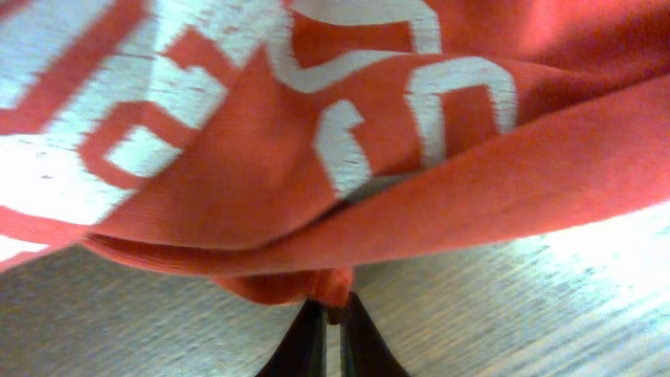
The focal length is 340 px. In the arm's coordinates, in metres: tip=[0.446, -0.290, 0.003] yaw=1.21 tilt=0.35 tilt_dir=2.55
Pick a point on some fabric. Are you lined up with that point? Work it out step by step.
Fabric: pixel (262, 142)
Where the gripper would land: (332, 309)
Gap right in the picture ≈ -0.016 m
Gap up in the picture ≈ 0.046 m
Picture right, in the arm's axes = (cos(yaw), sin(yaw)) = (cos(1.21), sin(1.21)) = (0.353, 0.936)
Picture up, in the arm's axes = (-sin(yaw), cos(yaw)) = (-0.936, 0.353)
Move = gap right × picture right + gap up × picture up = -0.016 × (0.353, 0.936) + 0.046 × (-0.936, 0.353) = (-0.049, 0.001) m
Target = tip + move = (0.446, -0.290) + (-0.049, 0.001) = (0.397, -0.289) m
Distance to move = √((-0.049)² + 0.001²) = 0.049 m
Lined up (within 0.02 m)? 0.049 ≥ 0.02, so no
